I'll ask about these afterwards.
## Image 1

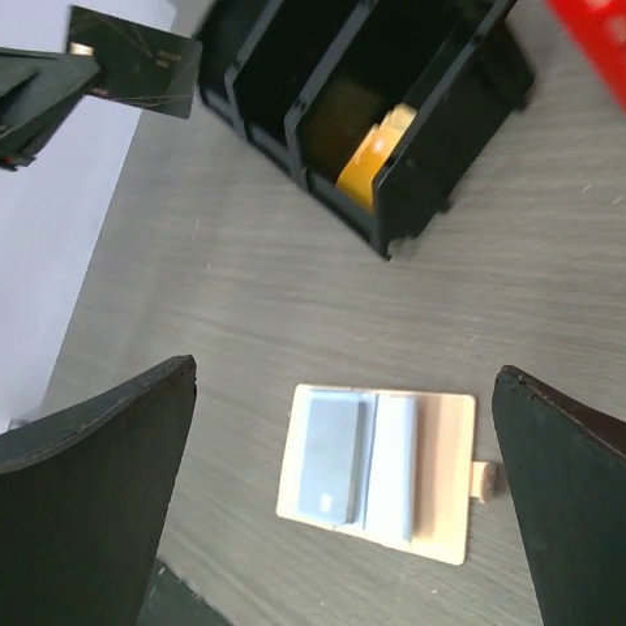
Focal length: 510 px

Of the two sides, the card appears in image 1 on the left.
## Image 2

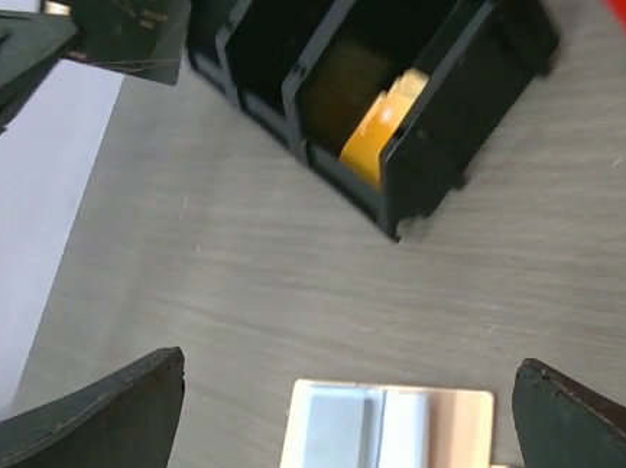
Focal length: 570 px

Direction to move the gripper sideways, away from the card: right.
